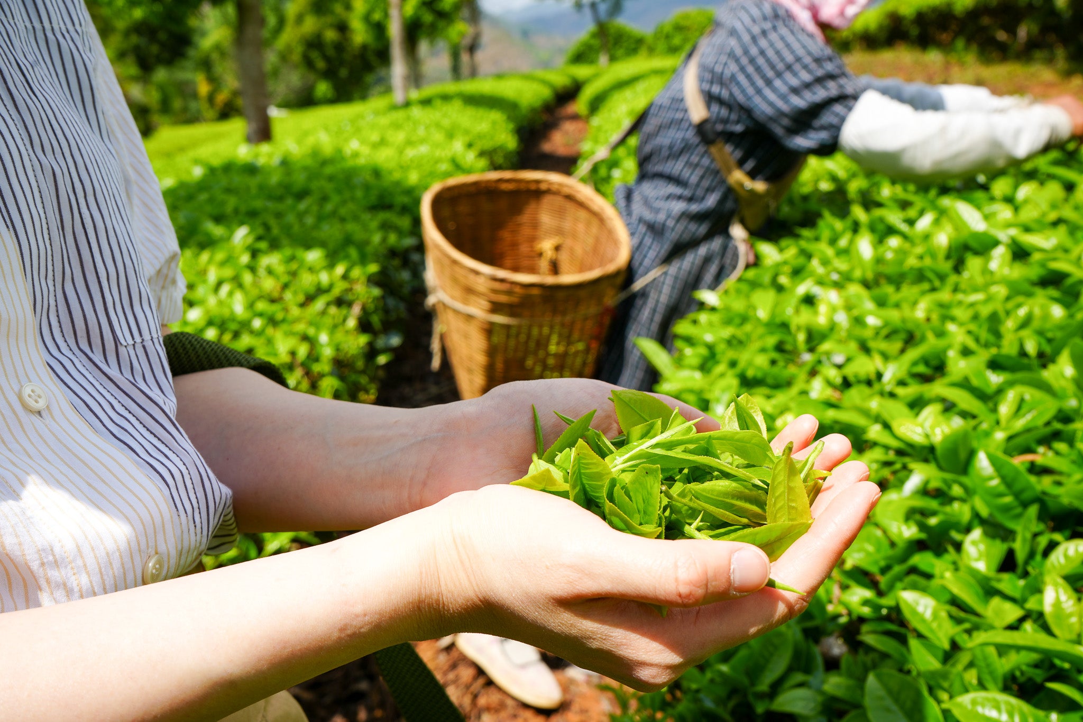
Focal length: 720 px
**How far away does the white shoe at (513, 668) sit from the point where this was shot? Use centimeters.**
That's 106.8 cm.

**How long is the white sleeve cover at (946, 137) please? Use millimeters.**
Approximately 339 mm.

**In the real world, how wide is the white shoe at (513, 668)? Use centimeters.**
roughly 7.5 cm

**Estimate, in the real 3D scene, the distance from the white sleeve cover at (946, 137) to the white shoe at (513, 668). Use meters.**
Somewhere around 0.997 m.

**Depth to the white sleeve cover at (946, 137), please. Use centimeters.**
Approximately 104.2 cm.

